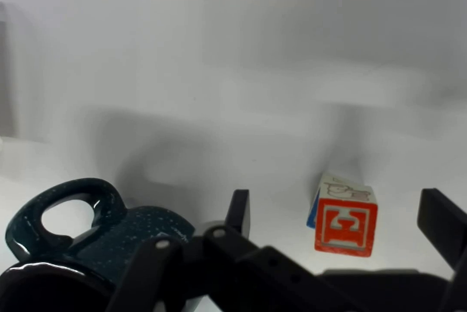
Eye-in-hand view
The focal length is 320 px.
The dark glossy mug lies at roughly 16.5 centimetres from the camera.
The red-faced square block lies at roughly 16.2 centimetres from the camera.
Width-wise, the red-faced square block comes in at 2.9 centimetres.
